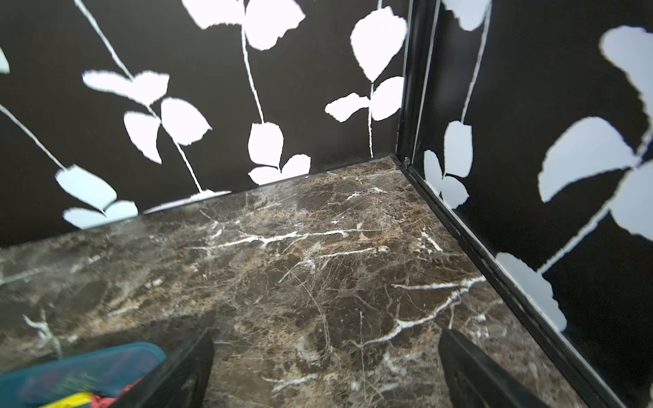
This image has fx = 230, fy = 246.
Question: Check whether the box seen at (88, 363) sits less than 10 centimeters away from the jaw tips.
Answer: no

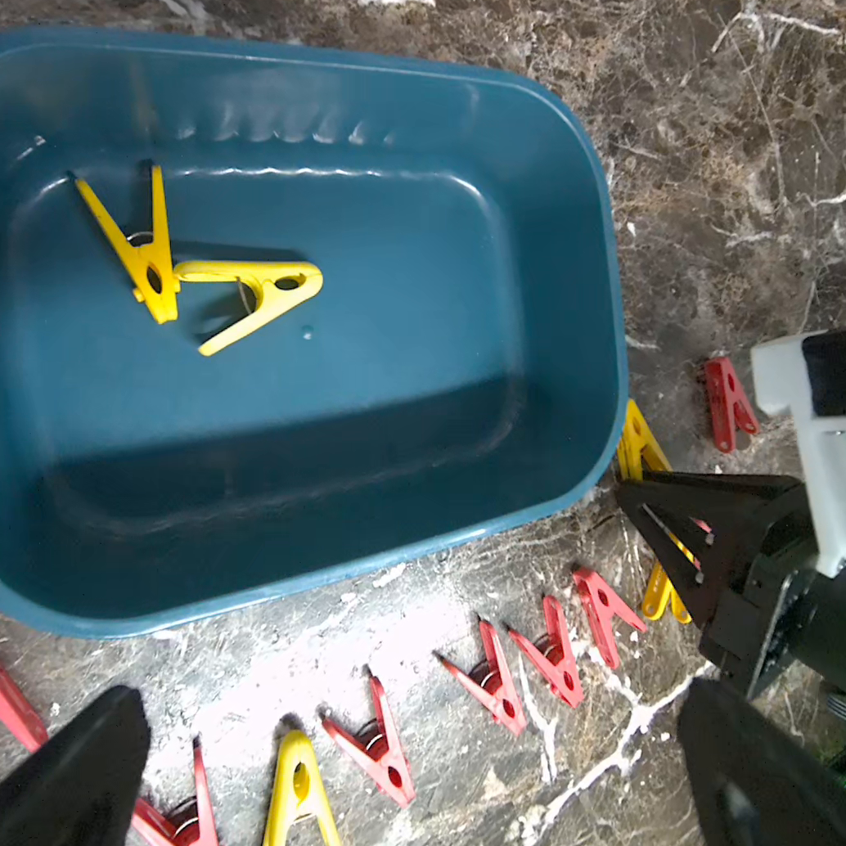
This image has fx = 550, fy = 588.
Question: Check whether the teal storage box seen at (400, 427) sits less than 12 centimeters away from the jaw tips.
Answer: no

